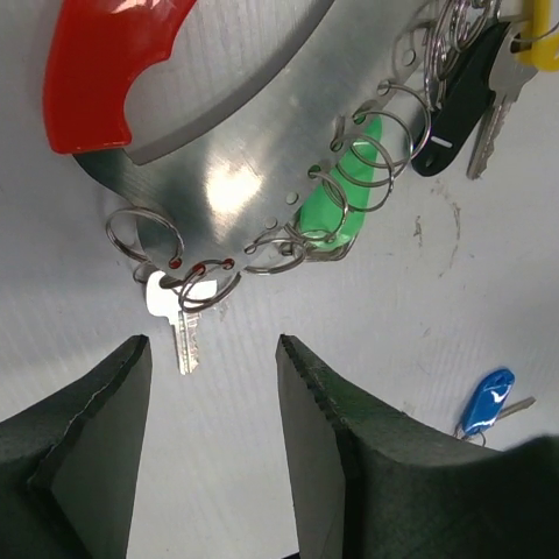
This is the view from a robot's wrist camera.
### Seen from the camera, would moving rightward make the gripper's sideways miss of the yellow key at pixel (553,51) worse?
No.

### After flipping this image so top swaps with bottom, is the plain silver key at pixel (511,75) on the right or left?
Right.

